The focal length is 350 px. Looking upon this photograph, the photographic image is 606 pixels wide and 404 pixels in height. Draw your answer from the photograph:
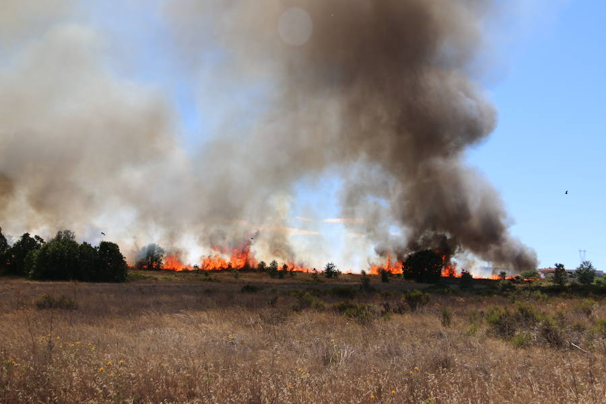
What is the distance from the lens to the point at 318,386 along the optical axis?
5520 mm

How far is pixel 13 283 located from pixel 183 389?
37750 mm

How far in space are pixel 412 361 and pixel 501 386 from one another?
5.57ft

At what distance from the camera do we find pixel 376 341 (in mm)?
8945

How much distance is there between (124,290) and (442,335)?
992 inches

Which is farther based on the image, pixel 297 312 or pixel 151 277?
pixel 151 277

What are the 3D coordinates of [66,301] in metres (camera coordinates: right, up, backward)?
(-9.89, -4.19, -14.86)

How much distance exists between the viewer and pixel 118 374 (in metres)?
5.75

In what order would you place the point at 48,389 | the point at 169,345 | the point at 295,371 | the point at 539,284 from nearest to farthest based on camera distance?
the point at 48,389
the point at 295,371
the point at 169,345
the point at 539,284

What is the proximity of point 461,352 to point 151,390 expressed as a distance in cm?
663

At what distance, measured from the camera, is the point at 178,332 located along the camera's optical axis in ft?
31.3

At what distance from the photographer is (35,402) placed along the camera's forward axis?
490 cm

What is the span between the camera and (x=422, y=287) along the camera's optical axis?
40500 millimetres

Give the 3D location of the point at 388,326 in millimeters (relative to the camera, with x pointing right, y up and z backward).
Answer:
(2622, -3814, -10828)

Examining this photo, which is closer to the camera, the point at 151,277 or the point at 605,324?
the point at 605,324

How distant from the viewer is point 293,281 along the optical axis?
55312 millimetres

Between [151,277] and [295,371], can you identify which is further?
[151,277]

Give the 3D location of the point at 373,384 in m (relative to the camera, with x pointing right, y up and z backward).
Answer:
(1.13, -2.92, -5.69)

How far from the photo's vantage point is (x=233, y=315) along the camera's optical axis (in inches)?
508

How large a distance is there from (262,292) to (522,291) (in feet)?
65.9

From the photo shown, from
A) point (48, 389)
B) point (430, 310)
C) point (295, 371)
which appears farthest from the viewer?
point (430, 310)

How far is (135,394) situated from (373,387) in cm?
358

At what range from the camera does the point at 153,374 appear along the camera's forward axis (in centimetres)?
579
